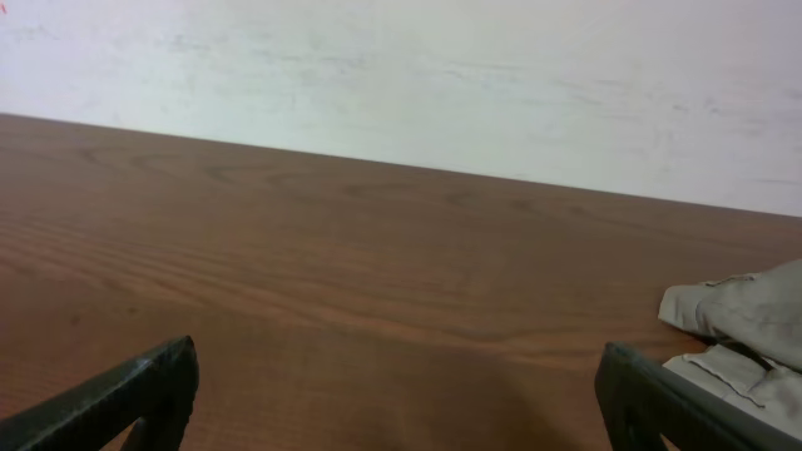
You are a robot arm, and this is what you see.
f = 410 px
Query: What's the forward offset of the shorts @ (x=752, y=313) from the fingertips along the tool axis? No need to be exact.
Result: The shorts @ (x=752, y=313) is 0.19 meters ahead.
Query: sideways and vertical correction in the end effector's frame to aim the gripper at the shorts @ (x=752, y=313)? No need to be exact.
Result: The gripper should go 0.28 meters to the right and 0.12 meters down.
